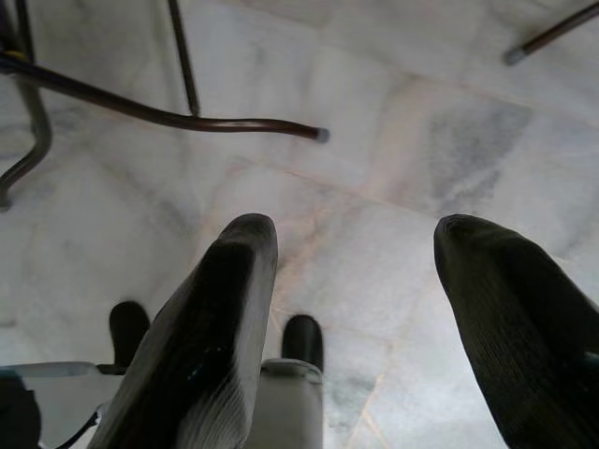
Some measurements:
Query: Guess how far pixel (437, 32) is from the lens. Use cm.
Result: 77.0 cm.
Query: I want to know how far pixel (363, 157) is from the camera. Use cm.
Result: Somewhere near 70.2 cm.
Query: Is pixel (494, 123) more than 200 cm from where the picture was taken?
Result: No.
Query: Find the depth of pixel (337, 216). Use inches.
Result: Close to 27.0 in.
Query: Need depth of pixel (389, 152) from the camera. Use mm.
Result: I'd say 701 mm.
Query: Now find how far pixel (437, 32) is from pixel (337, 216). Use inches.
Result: Looks like 17.5 in.
